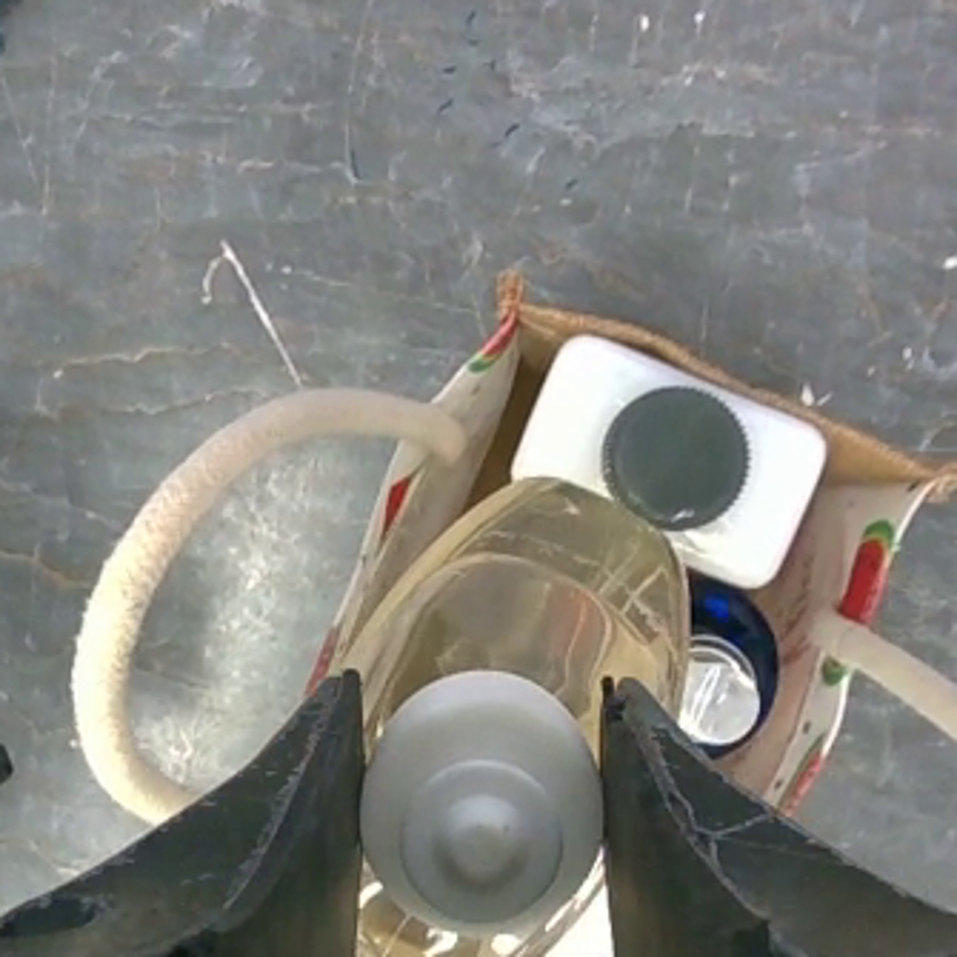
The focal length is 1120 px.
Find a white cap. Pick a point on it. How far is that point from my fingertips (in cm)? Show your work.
Where the fingertips would meet: at (485, 718), depth ~ 14.9 cm
White cap: at (484, 787), depth ~ 12.9 cm
Ahead = object depth - fingertip depth = 12.9 - 14.9 = -2.0 cm
Right of the fingertips ~ 0.0 cm
Down from the fingertips ~ 0.6 cm
Straight-line distance = sqrt(ahead**2 + right**2 + down**2) = sqrt((-2.0)**2 + 0.0**2 + 0.6**2) = 2.1 cm
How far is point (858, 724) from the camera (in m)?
0.453
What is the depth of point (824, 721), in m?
0.310
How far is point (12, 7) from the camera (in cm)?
44.4
